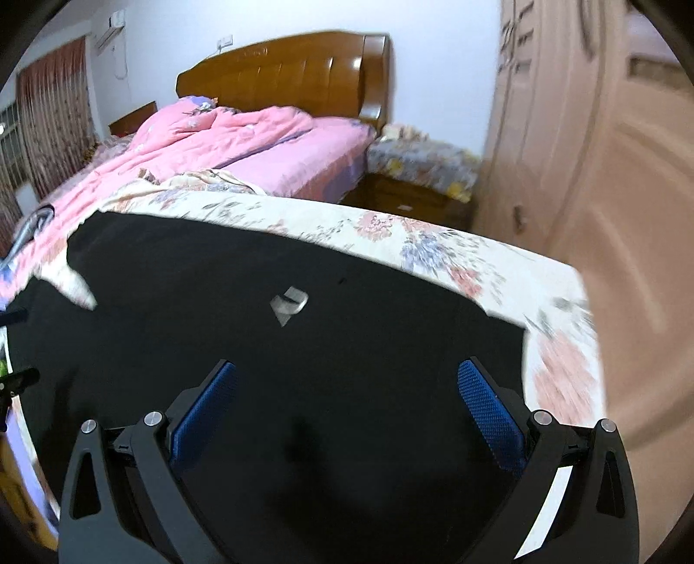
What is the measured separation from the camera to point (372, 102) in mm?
1234

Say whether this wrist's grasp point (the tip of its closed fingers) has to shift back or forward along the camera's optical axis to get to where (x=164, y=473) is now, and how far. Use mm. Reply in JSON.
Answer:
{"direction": "back", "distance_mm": 88}

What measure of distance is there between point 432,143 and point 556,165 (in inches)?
43.14

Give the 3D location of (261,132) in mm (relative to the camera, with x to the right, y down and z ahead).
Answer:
(-381, -675, 985)

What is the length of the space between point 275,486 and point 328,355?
0.340ft

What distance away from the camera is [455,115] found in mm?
1209

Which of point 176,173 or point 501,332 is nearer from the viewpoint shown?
point 501,332

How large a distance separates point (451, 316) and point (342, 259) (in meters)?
0.122

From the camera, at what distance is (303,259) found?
10.82 inches

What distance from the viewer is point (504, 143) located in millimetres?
799

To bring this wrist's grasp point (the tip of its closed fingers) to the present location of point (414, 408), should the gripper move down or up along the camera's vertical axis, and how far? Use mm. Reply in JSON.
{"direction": "down", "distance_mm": 43}

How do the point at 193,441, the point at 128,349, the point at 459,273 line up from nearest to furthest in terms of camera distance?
the point at 193,441 < the point at 128,349 < the point at 459,273

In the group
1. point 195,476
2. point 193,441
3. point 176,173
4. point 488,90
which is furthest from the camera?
point 488,90

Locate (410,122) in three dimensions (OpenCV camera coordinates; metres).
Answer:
(0.367, -0.981, 1.340)

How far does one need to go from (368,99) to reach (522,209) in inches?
44.28

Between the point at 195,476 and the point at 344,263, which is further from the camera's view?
the point at 344,263

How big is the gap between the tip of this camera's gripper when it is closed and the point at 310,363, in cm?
7.0

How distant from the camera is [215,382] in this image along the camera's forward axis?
8.9cm

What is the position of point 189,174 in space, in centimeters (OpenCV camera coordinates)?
(-48.8, -34.6, 65.9)

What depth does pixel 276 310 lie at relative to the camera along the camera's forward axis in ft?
0.743

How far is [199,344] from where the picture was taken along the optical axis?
19.3 centimetres

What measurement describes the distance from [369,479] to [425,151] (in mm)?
1410

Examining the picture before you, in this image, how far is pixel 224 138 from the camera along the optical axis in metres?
0.919

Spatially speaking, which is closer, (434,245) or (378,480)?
(378,480)

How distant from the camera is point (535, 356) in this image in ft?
0.659

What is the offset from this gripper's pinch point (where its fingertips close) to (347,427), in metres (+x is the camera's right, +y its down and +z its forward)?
(-0.002, 0.052, 0.024)

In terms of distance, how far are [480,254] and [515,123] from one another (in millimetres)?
745
